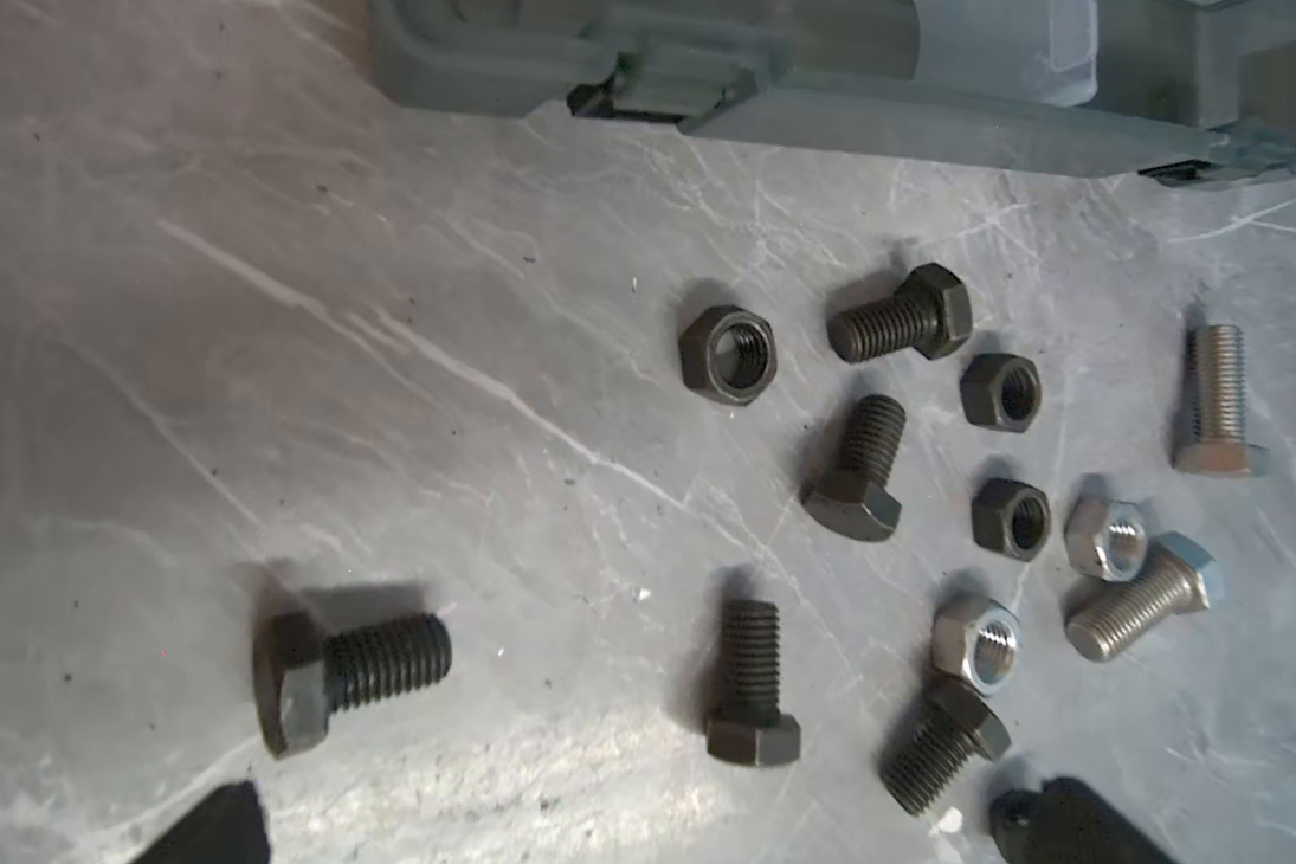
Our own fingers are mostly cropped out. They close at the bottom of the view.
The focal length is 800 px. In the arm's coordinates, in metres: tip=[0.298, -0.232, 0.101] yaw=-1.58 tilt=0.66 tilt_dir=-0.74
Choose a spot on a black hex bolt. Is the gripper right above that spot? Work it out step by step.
Black hex bolt: pixel (349, 676)
Where the gripper would land: (455, 632)
Error right in the picture ≈ -0.024 m
Error up in the picture ≈ 0.000 m
Picture right, in the arm's axes = (cos(yaw), sin(yaw)) = (cos(-1.58), sin(-1.58)) = (-0.009, -1.000)
Picture up, in the arm's axes = (-sin(yaw), cos(yaw)) = (1.000, -0.009)
Move = error right × picture right + error up × picture up = -0.024 × (-0.009, -1.000) + 0.000 × (1.000, -0.009) = (0.000, 0.024) m
New position = tip + move = (0.298, -0.232) + (0.000, 0.024) = (0.298, -0.208) m
Length of the move = √(0.000² + 0.024²) = 0.024 m
Lined up (within 0.02 m)? 0.024 ≥ 0.02, so no
